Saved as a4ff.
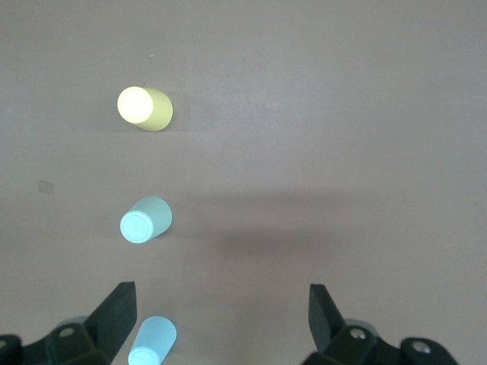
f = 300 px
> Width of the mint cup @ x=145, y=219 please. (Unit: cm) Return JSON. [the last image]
{"result_cm": 6.7}
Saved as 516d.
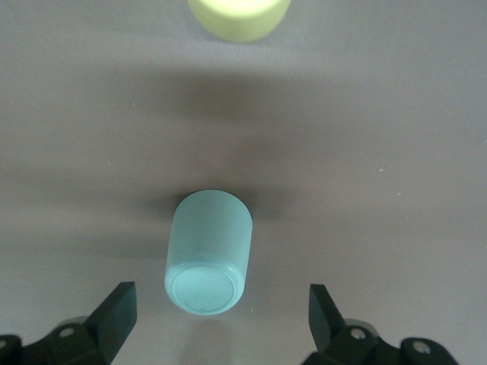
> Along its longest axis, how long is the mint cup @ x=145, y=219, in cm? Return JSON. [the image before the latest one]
{"result_cm": 9.7}
